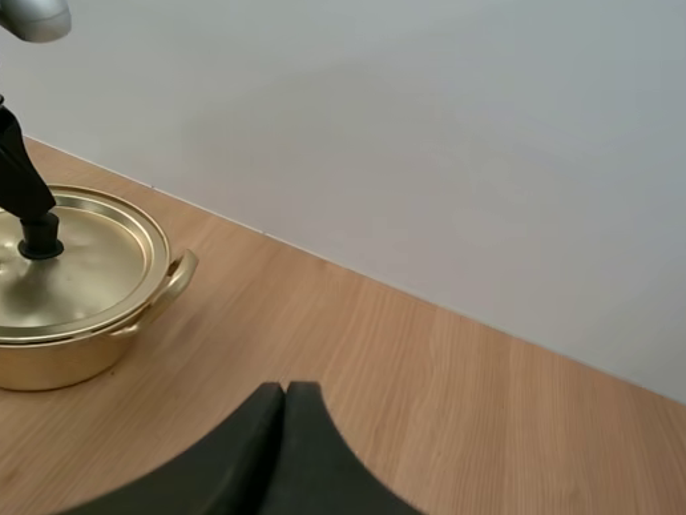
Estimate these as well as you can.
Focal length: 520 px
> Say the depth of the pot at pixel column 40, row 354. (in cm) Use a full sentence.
The pot at pixel column 40, row 354 appears at a camera distance of 31.8cm.
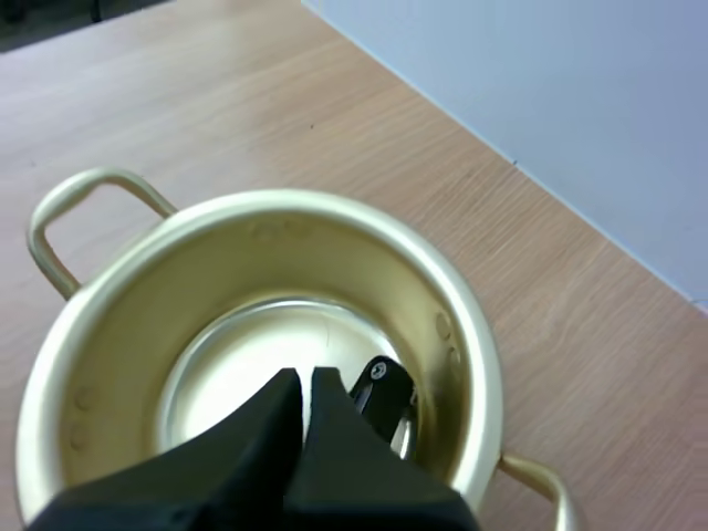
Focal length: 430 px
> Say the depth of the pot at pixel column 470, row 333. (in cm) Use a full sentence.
The pot at pixel column 470, row 333 appears at a camera distance of 15.4cm.
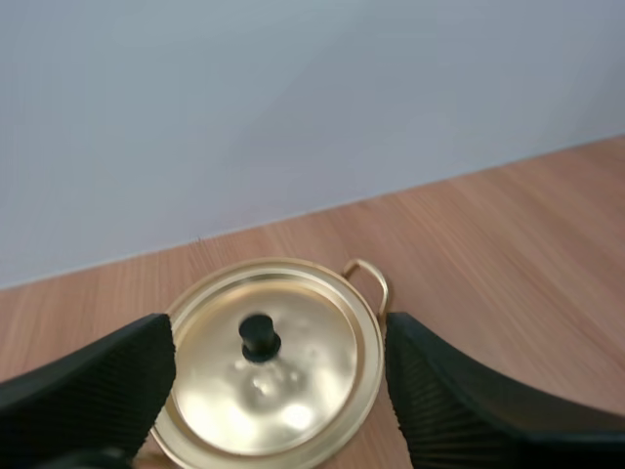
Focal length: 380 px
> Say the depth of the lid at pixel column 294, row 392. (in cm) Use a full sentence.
The lid at pixel column 294, row 392 appears at a camera distance of 24.5cm.
